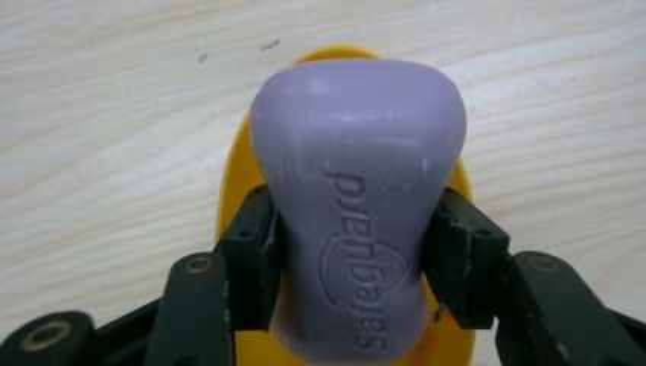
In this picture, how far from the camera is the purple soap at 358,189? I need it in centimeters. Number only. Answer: 7.0
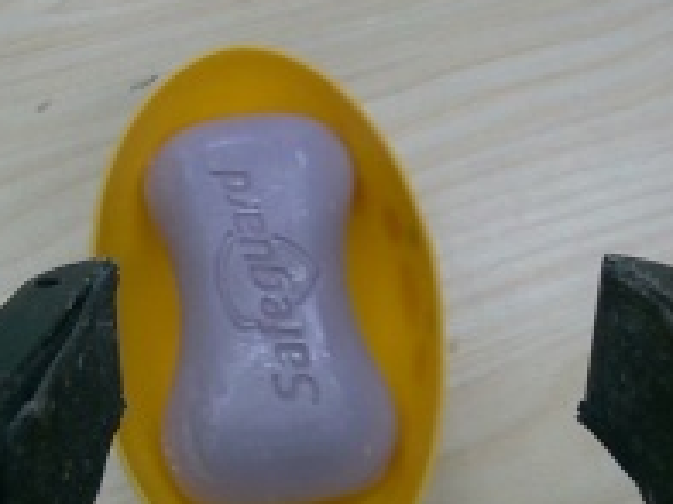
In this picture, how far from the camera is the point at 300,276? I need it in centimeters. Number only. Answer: 17.2
